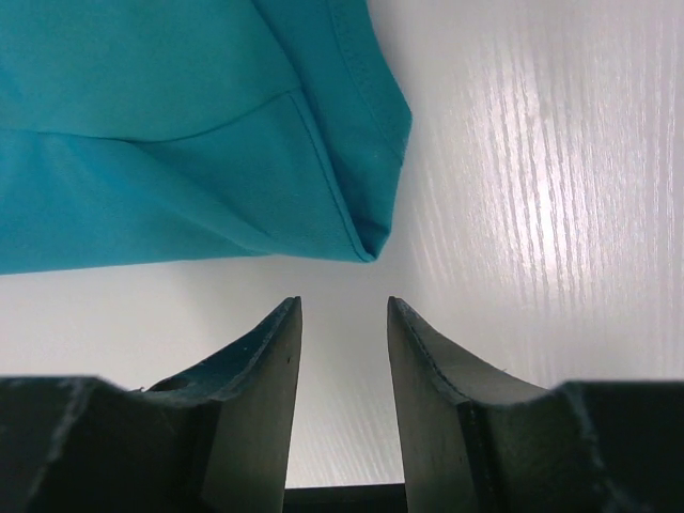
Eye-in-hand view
From the viewpoint of this photo, the point at (383, 254) is 20.5 cm away.
Straight-line distance, the point at (119, 366) to the point at (339, 74): 22.7 cm.
When the point at (142, 169) and the point at (267, 398) are compared by camera distance, the farther is the point at (142, 169).
The point at (367, 227) lies at roughly 18.8 cm from the camera.
The photo places the point at (119, 366) at a depth of 26.6 cm.
Judging by eye, the point at (339, 74) is 16.9 cm from the camera.
The straight-line distance between the point at (581, 151) and the point at (383, 254) is 9.7 cm.
The Euclidean distance from the point at (267, 398) to the point at (142, 169) measures 15.6 cm.
